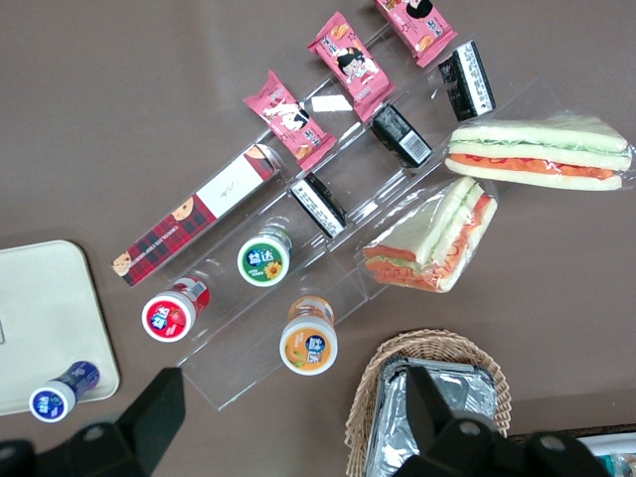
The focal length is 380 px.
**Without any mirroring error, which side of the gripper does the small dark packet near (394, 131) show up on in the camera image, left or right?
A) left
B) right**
B

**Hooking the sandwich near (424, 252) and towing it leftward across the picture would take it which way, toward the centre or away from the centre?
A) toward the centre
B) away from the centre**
A

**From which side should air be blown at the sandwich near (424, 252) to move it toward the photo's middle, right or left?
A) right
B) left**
A

